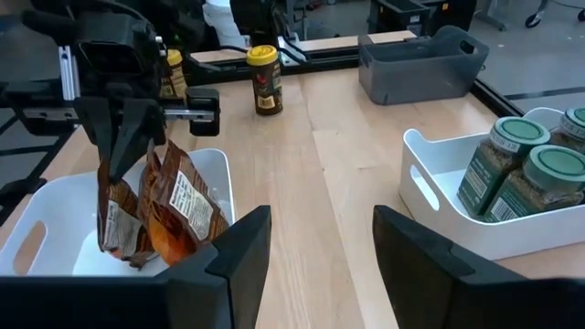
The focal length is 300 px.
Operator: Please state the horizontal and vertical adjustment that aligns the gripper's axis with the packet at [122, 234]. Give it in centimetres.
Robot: left 17.0, down 9.9
